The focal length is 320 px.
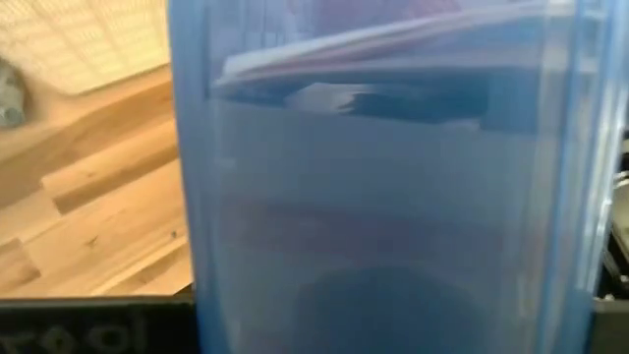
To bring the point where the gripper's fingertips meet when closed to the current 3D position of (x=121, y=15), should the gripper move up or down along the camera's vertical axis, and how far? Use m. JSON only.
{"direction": "up", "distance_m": 0.149}

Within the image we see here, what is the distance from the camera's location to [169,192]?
0.358m

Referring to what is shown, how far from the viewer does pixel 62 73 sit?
28.6cm

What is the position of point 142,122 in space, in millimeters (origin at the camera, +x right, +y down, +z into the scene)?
(-196, -65, 357)

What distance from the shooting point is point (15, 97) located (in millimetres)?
301

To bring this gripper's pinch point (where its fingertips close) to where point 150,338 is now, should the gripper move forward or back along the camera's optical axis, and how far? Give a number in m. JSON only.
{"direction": "back", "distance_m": 0.073}

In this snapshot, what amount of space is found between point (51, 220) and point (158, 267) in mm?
113

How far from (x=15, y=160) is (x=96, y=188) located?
76mm

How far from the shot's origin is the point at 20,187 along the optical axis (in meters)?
0.313

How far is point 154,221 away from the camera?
349 millimetres

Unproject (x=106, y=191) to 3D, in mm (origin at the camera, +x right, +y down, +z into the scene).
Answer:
(-224, 12, 337)

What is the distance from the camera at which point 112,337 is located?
0.119ft

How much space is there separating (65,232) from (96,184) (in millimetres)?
56

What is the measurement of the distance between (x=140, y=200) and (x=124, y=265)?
7.1 centimetres

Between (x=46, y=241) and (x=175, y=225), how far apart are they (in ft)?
0.390

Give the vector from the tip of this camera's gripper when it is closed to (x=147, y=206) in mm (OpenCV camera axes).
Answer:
(-196, 10, 239)

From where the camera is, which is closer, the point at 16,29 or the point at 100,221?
the point at 16,29

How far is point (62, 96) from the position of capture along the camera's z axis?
0.334m

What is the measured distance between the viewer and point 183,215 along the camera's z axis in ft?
1.179

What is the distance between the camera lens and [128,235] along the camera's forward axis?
338mm

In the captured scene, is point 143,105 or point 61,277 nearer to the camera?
point 61,277

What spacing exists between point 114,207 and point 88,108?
0.365 feet

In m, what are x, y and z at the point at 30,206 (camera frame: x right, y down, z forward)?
(-0.284, 0.027, 0.313)

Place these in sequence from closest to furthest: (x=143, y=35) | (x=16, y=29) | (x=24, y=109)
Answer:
(x=16, y=29), (x=143, y=35), (x=24, y=109)

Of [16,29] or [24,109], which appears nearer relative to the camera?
[16,29]

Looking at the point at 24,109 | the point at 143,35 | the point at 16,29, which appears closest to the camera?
the point at 16,29

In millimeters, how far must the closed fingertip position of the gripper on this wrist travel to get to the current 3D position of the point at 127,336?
80
